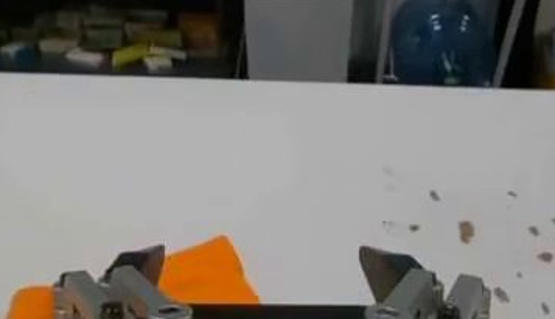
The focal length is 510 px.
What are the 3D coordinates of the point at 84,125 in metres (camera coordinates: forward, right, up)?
(0.386, -0.151, 0.027)

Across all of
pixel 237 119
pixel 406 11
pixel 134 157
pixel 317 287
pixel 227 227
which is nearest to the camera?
pixel 317 287

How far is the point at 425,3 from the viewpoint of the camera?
58.53 inches

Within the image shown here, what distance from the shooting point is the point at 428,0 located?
4.878 ft

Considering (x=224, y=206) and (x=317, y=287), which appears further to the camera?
(x=224, y=206)

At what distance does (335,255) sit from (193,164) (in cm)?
12.0

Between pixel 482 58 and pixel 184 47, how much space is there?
95.3cm

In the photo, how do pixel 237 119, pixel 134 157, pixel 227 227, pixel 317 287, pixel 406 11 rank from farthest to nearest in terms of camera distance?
1. pixel 406 11
2. pixel 237 119
3. pixel 134 157
4. pixel 227 227
5. pixel 317 287

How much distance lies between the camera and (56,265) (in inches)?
11.31

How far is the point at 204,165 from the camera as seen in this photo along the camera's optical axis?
13.78 inches

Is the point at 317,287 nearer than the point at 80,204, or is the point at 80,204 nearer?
the point at 317,287

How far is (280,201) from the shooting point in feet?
1.062

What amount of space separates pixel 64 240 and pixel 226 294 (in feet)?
0.358

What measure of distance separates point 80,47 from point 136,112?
5.108ft

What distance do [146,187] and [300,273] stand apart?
0.120m

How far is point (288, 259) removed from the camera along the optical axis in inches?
11.42

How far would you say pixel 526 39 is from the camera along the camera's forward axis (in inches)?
63.70

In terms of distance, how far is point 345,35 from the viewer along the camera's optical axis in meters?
1.426

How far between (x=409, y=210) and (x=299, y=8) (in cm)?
115.5

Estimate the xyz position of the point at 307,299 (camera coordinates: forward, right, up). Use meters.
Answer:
(0.271, 0.015, -0.073)

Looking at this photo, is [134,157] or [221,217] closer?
[221,217]

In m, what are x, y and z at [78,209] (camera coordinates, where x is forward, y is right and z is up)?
(0.320, -0.129, -0.032)

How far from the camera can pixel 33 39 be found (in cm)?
179.5
